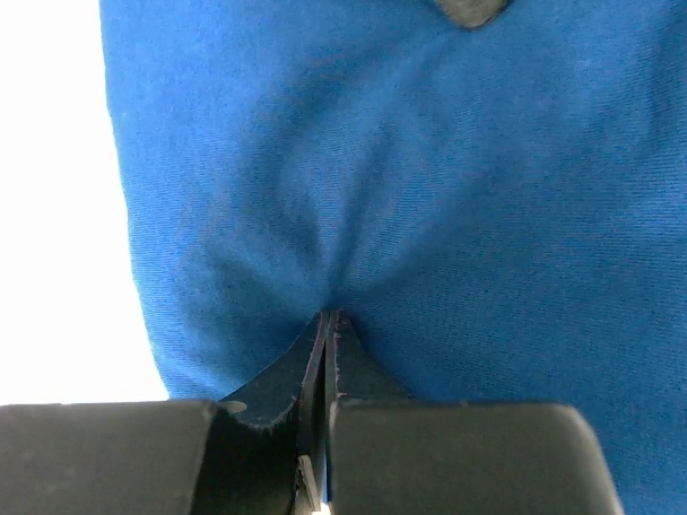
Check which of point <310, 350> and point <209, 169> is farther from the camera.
point <209, 169>
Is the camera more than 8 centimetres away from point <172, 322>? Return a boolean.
true
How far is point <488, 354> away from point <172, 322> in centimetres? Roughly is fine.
12 centimetres
